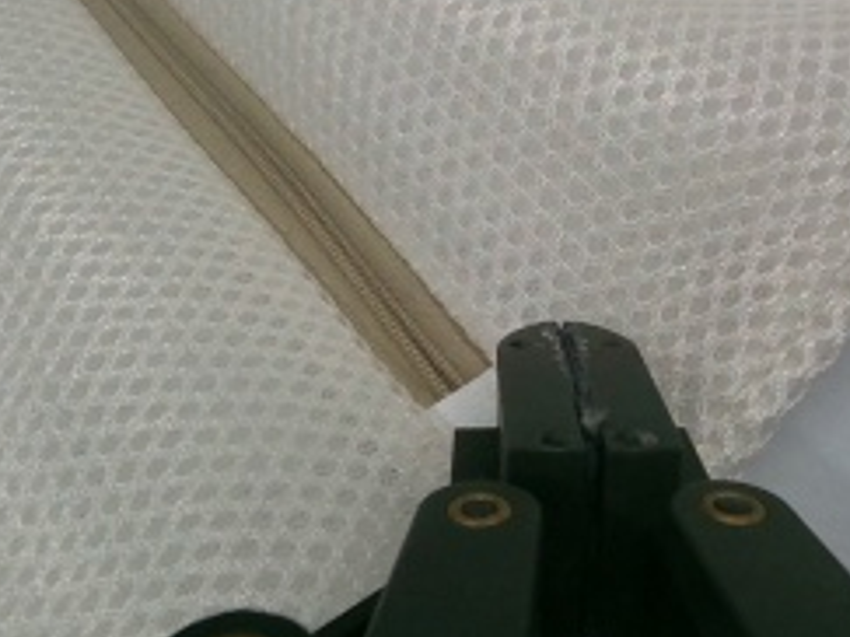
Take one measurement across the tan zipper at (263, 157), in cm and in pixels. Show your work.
Real size ≈ 1.3 cm
Edge pixels: (236, 181), (292, 133)
Apparent size = √((292 − 236)² + (181 − 133)²) = 74 px
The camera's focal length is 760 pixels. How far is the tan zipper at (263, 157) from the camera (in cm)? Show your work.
Depth = focal length × real size / apparent size = 760 × 1.3 / 74 = 13.4 cm
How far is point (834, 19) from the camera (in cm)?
9.8
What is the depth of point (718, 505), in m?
0.07
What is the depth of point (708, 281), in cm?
9.5
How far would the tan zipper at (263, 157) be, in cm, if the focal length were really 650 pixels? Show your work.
Depth = focal length × real size / apparent size = 650 × 1.3 / 74 = 11.4 cm
